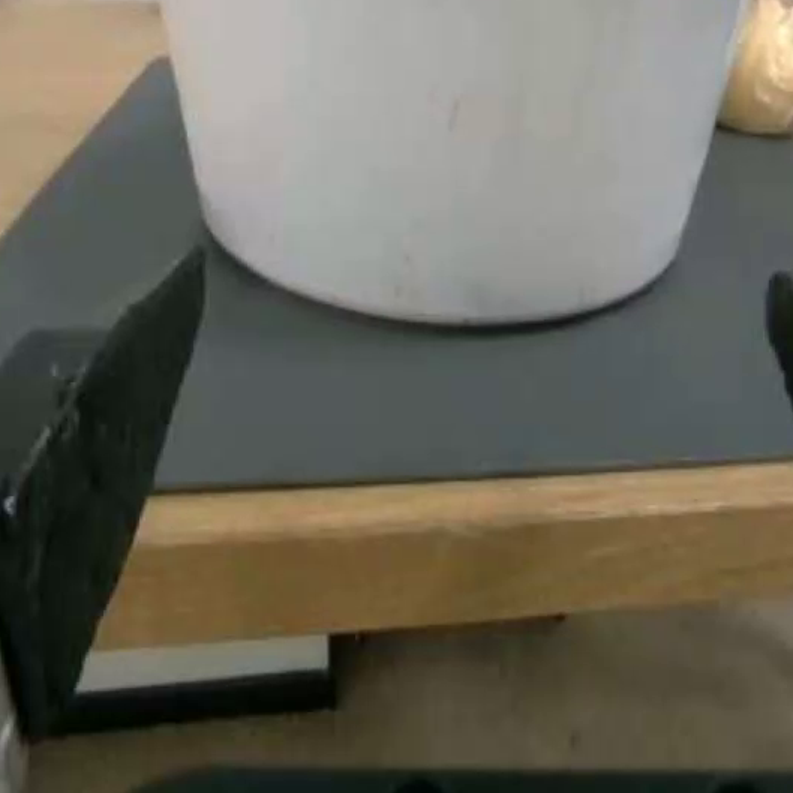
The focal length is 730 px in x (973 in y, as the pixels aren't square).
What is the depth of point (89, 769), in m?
1.01
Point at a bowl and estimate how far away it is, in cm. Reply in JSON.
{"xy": [450, 83], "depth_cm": 19.4}
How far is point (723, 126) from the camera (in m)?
0.44
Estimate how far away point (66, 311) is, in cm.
22.3
